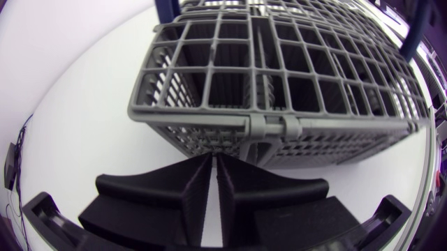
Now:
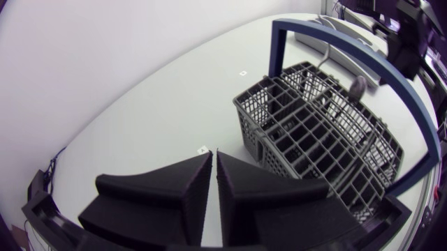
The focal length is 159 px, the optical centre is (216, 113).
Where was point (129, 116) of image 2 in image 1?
[86, 68]
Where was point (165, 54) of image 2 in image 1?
[132, 7]
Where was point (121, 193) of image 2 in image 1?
on the gripper
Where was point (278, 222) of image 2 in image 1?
on the gripper
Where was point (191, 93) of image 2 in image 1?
[149, 36]
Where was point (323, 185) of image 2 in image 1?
on the gripper
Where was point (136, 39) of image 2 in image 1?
out of view
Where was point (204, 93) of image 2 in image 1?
hidden
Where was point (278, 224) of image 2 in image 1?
on the gripper
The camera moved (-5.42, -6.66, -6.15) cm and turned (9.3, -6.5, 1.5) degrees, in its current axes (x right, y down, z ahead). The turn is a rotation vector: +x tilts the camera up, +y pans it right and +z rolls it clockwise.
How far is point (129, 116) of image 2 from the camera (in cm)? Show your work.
Match in image 1: (86, 68)
Lens distortion: too large to triangulate
Depth ≈ 41.3 cm
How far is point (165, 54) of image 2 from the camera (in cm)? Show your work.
Match in image 1: (132, 7)
Lens distortion: too large to triangulate
Depth ≈ 53.3 cm
